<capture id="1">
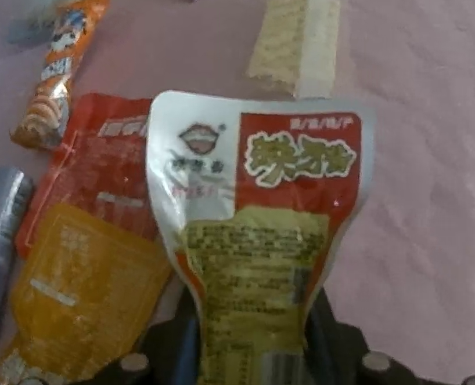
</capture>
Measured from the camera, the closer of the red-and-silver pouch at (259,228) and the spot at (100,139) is the red-and-silver pouch at (259,228).
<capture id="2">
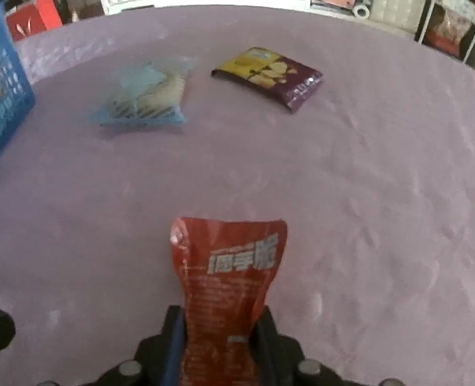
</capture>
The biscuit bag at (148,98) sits 7.2in from the camera.
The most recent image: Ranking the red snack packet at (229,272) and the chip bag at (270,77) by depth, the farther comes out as the chip bag.
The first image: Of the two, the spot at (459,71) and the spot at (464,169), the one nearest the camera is the spot at (464,169).
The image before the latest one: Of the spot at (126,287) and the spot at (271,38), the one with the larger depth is the spot at (271,38).
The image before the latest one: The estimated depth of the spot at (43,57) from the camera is 7.8in.
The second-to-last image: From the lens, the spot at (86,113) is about 6.4in away.
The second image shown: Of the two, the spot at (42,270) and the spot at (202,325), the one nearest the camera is the spot at (202,325).
